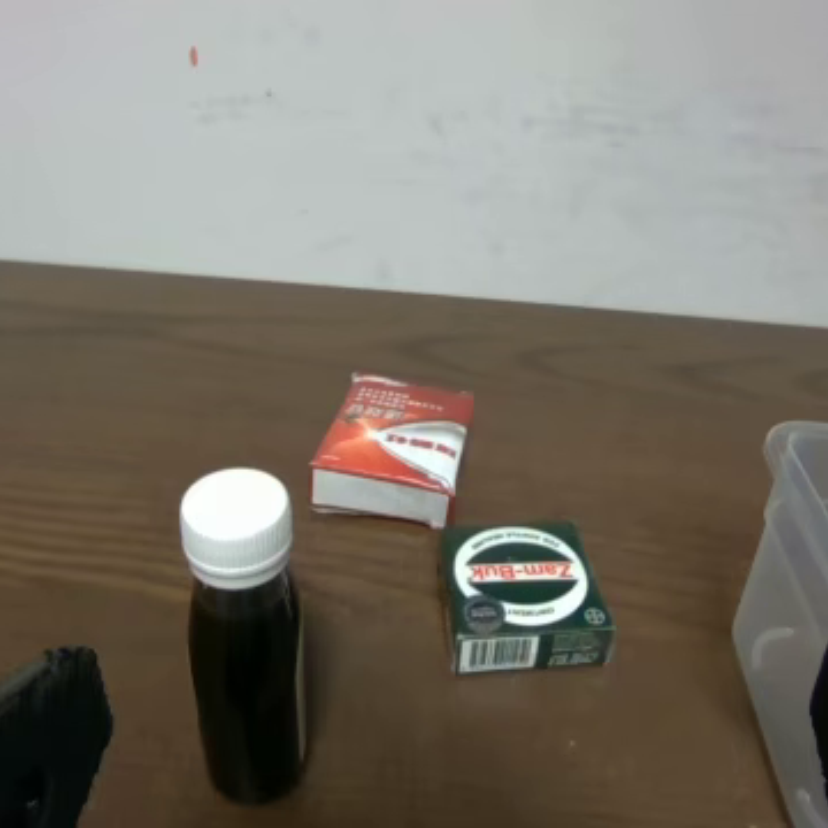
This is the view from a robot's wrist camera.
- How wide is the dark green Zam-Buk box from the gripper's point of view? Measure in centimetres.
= 6.2
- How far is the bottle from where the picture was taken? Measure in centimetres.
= 20.8
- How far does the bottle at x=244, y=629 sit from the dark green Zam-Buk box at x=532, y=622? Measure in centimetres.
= 12.4
